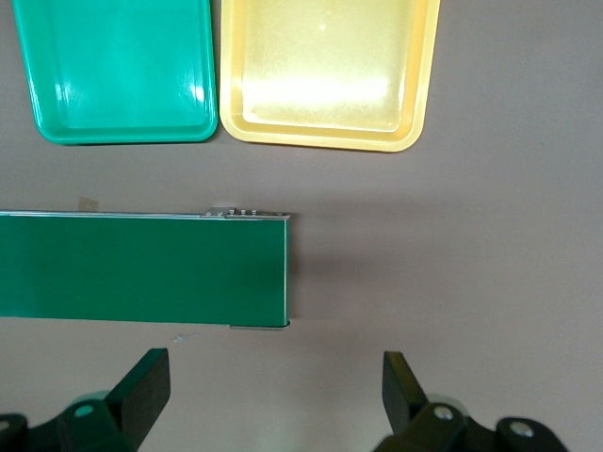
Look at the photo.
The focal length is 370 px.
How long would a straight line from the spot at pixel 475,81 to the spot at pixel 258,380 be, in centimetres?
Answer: around 55.6 cm
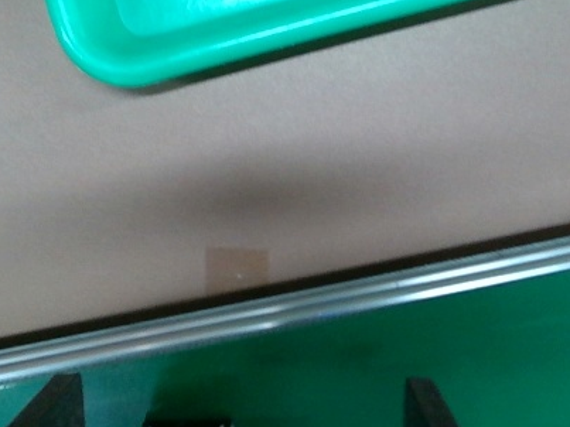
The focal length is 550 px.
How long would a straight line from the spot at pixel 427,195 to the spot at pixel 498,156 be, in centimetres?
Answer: around 3.6 cm
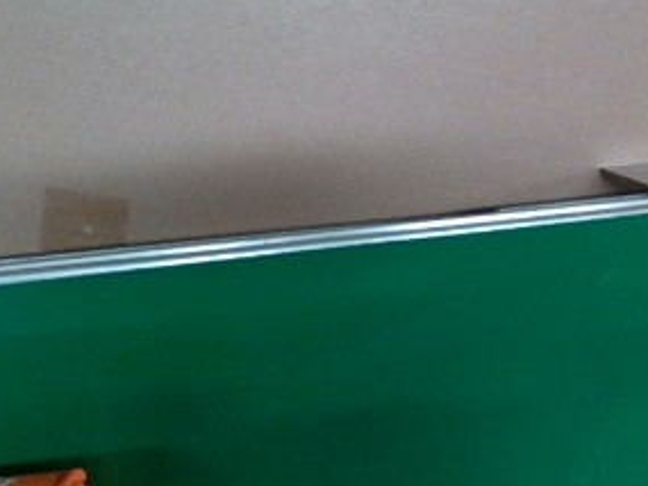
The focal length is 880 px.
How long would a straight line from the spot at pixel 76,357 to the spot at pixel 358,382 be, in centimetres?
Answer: around 8.2 cm
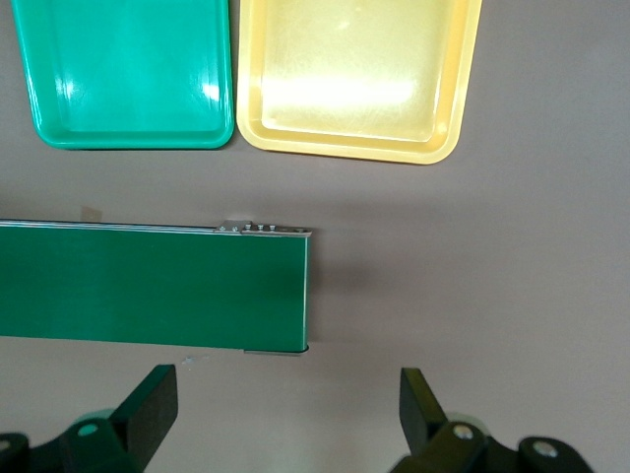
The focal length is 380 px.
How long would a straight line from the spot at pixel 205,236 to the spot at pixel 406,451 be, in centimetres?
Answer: around 45.9 cm
